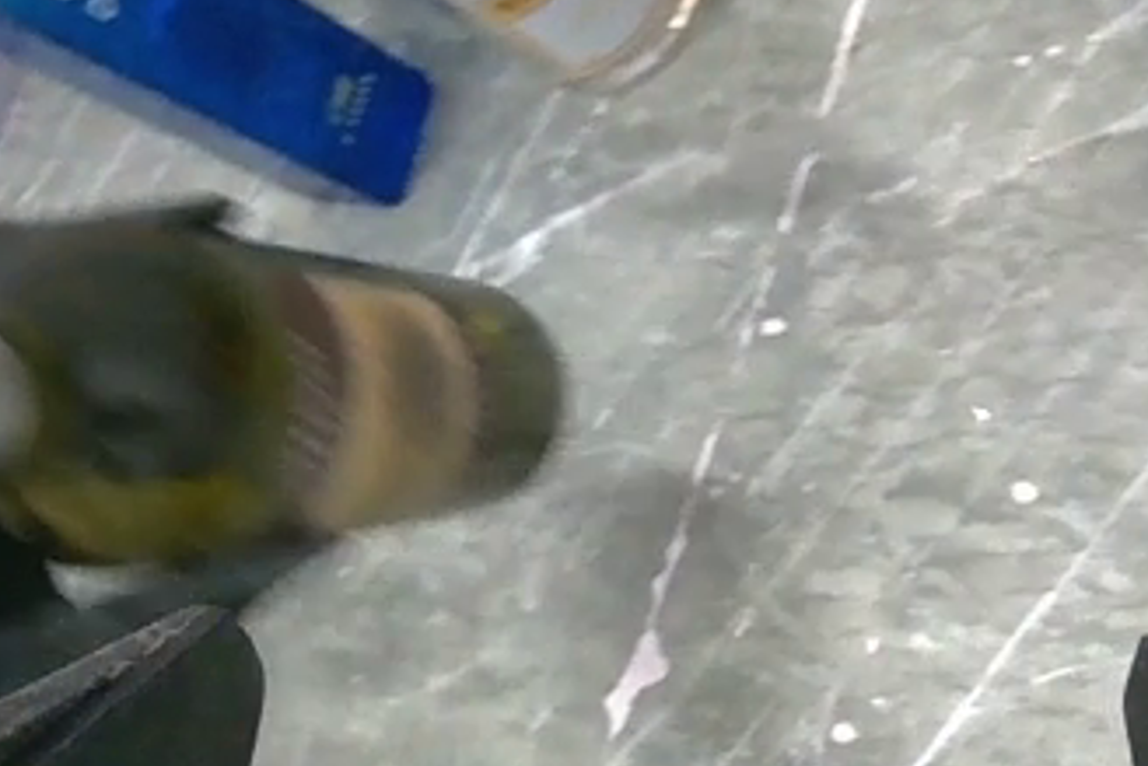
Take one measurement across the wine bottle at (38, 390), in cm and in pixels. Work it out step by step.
Physical size ≈ 6.5 cm
Edges: (38, 229), (38, 543)
Apparent size = 543 - 229 = 314 px
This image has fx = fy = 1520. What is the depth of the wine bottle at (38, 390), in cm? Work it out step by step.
Depth = focal length × physical size / apparent size = 1520 × 6.5 / 314 = 31.5 cm
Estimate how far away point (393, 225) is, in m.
0.636
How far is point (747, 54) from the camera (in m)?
0.559
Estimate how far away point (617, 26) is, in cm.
55.0
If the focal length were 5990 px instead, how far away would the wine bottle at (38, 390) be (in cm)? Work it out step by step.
Depth = focal length × physical size / apparent size = 5990 × 6.5 / 314 = 124.0 cm
